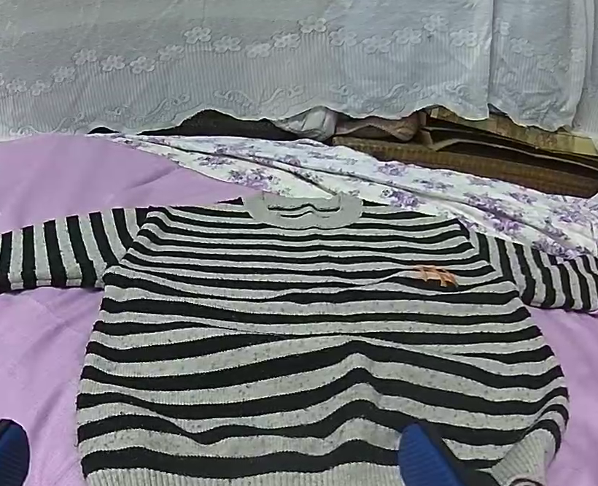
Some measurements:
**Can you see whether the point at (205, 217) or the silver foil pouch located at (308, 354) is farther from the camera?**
I don't see any silver foil pouch in this image.

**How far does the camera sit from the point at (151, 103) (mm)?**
846 mm from the camera.

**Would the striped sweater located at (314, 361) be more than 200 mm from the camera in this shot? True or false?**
True

